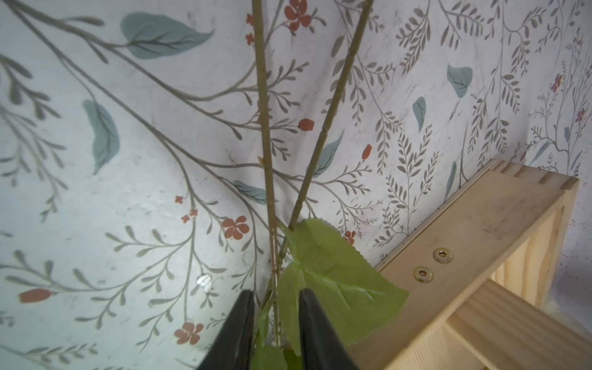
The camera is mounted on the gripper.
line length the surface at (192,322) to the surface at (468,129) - 0.246 m
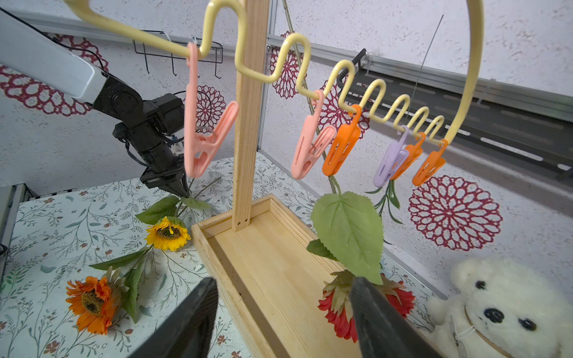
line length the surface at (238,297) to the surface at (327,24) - 0.691 m
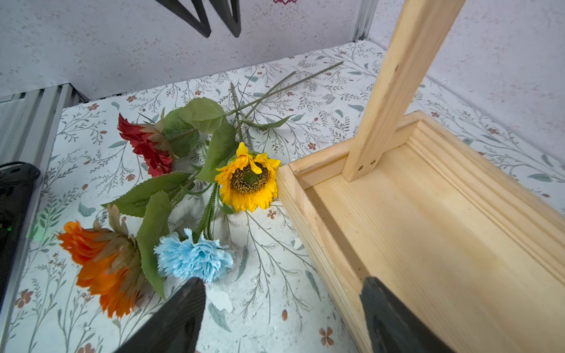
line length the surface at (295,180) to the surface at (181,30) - 0.433 m
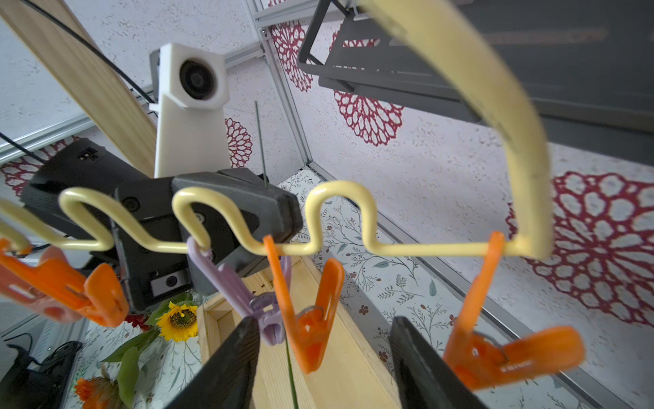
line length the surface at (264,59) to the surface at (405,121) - 0.511 m
